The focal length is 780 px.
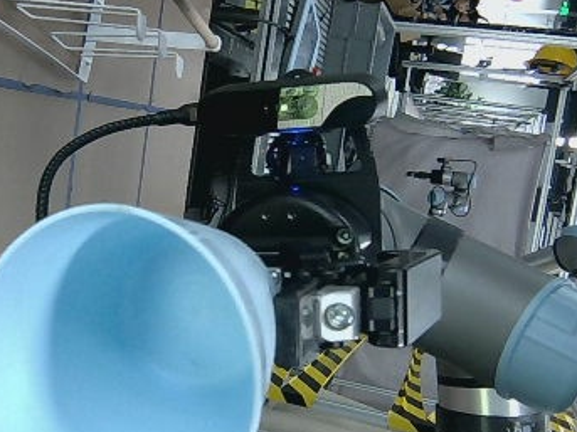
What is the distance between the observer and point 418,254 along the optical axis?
0.312 meters

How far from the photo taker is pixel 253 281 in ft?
0.713

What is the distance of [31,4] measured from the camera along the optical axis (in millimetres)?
823

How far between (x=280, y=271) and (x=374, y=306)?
56 mm

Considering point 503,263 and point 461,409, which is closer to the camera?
point 503,263

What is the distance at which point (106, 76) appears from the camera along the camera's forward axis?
104.4 cm

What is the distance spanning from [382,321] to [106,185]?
0.888m

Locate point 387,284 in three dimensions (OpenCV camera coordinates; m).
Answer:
(0.033, 0.023, 0.267)

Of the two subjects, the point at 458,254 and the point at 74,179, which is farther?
the point at 74,179

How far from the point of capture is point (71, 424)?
0.224 metres

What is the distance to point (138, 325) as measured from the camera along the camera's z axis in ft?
0.853

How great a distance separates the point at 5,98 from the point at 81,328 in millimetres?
644

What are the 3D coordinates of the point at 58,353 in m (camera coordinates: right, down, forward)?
(-0.069, 0.042, 0.229)

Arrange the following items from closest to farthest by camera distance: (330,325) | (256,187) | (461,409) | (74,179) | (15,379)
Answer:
(15,379) → (330,325) → (256,187) → (461,409) → (74,179)

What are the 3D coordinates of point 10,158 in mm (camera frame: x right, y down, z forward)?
(-308, -64, 841)

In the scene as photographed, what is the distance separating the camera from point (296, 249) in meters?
0.334

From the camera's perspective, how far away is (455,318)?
1.458ft

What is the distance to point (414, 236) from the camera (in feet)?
1.489

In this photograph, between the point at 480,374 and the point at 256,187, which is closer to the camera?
the point at 256,187

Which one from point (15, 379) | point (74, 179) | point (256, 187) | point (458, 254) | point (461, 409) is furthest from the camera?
point (74, 179)

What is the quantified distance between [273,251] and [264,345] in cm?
13.4

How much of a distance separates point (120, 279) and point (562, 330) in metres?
0.279

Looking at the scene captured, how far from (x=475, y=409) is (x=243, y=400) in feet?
1.149
